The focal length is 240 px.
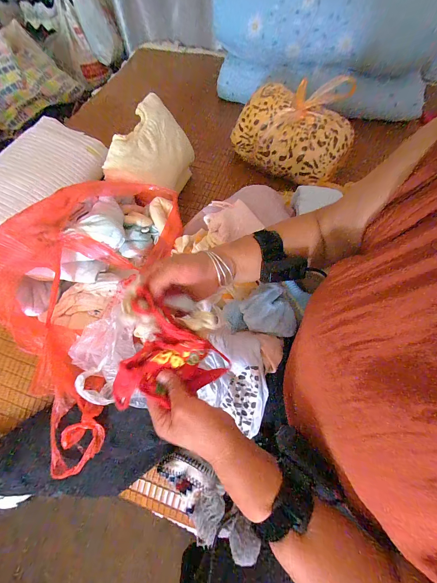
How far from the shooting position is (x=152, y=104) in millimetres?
648

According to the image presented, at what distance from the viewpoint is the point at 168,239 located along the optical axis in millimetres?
566

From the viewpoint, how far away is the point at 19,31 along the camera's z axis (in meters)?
1.030

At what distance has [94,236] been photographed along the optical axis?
47.1 cm

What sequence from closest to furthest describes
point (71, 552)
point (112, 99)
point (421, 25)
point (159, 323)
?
1. point (159, 323)
2. point (421, 25)
3. point (71, 552)
4. point (112, 99)

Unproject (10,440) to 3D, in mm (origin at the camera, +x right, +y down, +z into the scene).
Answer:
(-453, 325, 532)

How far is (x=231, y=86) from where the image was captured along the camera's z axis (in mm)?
1066

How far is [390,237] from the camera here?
229mm

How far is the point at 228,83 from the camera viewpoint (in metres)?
1.045

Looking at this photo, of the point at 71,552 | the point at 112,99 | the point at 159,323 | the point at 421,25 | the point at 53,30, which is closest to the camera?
the point at 159,323

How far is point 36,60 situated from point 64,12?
1.989ft

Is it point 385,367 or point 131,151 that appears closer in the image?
point 385,367

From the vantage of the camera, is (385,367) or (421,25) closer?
(385,367)

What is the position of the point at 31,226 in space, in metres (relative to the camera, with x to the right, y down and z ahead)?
(-0.352, -0.122, 0.457)

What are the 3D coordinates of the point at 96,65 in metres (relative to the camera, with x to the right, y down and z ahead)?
(-0.770, -1.415, 1.529)

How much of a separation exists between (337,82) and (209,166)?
41.2 centimetres

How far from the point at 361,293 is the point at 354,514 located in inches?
8.22

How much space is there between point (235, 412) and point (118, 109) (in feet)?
5.389

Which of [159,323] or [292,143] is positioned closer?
[159,323]

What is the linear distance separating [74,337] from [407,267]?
0.514 metres

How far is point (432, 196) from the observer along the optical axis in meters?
0.199

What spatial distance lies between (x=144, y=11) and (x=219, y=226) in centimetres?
177.4

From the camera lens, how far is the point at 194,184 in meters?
0.810
